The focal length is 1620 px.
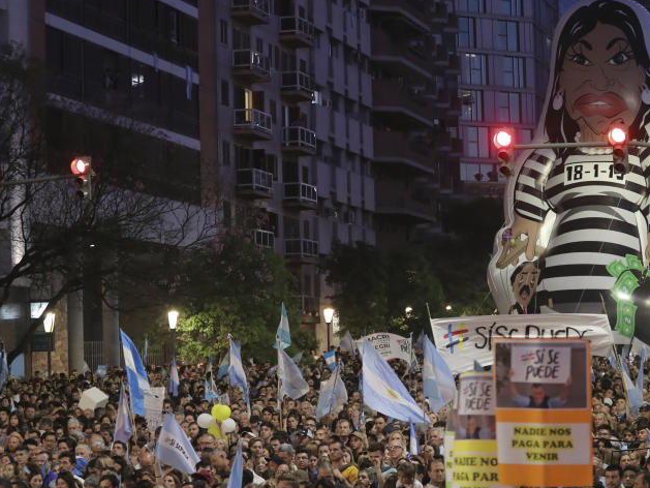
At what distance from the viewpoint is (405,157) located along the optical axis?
75598 millimetres

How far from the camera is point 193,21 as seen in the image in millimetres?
55295

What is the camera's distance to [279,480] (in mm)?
13091

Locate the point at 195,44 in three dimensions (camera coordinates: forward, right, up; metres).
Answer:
(55.47, -4.39, 6.76)

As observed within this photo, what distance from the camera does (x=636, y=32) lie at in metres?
37.4

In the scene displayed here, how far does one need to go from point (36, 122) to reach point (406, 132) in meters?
44.3

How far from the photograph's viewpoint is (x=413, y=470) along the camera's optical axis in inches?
572

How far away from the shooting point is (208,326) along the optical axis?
141ft

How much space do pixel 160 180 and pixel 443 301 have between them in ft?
82.4

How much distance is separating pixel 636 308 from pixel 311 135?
104 ft

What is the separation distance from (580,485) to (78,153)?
3153 centimetres

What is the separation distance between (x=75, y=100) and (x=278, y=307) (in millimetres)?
7831

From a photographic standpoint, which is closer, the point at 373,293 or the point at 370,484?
the point at 370,484

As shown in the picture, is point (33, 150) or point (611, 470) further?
point (33, 150)

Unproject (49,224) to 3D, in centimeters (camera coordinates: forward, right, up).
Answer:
(3678, -621, 43)

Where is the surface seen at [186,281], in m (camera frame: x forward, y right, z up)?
(39.92, -3.39, -0.93)

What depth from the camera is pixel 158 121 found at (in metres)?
51.1

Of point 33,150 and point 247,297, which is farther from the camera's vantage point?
point 247,297

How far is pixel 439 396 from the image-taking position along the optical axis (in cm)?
2087

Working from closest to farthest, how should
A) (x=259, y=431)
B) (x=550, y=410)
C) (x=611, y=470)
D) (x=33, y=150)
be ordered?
(x=550, y=410) < (x=611, y=470) < (x=259, y=431) < (x=33, y=150)

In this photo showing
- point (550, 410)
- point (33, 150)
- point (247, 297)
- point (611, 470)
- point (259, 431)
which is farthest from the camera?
point (247, 297)

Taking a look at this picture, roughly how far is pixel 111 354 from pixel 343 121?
24501 mm

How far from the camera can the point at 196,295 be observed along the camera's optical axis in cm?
4069
